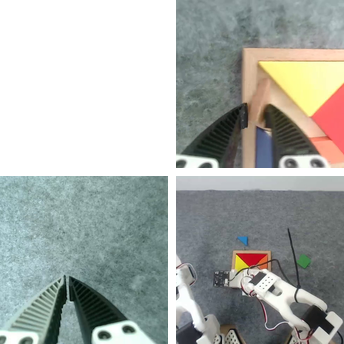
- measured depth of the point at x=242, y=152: 13.6cm
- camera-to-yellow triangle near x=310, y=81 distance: 13.4cm
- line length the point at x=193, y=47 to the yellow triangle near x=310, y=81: 9.6cm
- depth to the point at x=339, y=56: 13.7cm
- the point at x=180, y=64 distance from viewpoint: 11.5cm
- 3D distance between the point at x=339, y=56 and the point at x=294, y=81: 4.6cm
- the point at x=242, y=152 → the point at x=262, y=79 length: 6.5cm
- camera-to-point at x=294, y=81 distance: 13.1cm
